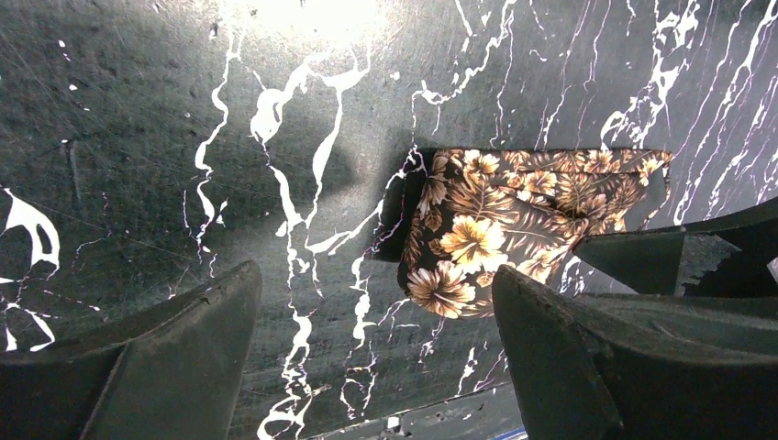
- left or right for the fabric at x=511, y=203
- right
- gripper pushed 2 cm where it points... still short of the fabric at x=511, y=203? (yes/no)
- yes
